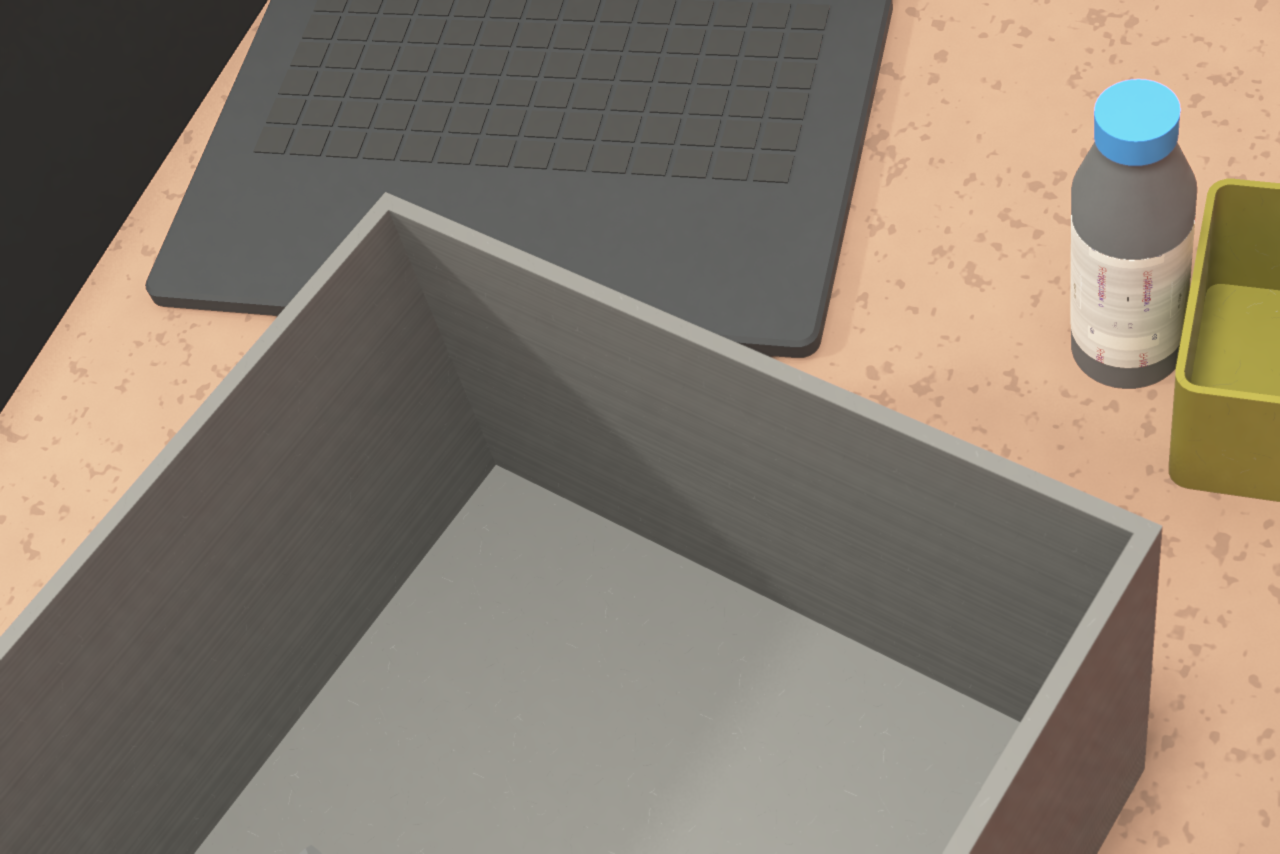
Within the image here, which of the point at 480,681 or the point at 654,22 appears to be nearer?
the point at 480,681

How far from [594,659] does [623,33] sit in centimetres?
33.4

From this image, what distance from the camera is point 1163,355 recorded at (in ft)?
2.651

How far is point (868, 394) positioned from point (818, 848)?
20.3 cm

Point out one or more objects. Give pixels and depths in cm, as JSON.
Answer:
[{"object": "laptop", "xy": [547, 148], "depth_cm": 93.7}]

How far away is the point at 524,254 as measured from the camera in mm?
694

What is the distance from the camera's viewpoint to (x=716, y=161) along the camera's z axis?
91.4 cm

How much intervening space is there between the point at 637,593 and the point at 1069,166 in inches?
10.99

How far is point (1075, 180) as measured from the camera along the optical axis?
0.757 m

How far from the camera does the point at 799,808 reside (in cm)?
74.1

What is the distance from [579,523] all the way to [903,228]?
200 mm

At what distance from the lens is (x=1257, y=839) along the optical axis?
0.708m

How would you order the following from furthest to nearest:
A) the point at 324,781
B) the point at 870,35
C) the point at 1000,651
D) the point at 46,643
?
the point at 870,35 → the point at 324,781 → the point at 1000,651 → the point at 46,643

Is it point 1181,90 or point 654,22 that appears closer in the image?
point 1181,90

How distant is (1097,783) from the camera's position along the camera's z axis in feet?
2.177

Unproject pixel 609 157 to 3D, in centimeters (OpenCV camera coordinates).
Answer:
(-1.4, -12.4, 92.7)

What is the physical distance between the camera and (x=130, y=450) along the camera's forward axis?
2.937 ft

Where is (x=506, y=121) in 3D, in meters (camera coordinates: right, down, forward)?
(-0.063, -0.145, 0.952)
